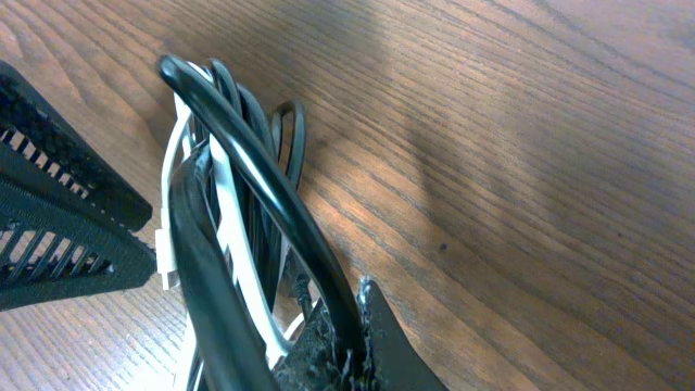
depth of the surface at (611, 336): 0.17 m
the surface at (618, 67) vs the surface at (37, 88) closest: the surface at (618, 67)
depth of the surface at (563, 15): 0.23 m
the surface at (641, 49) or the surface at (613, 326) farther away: the surface at (641, 49)
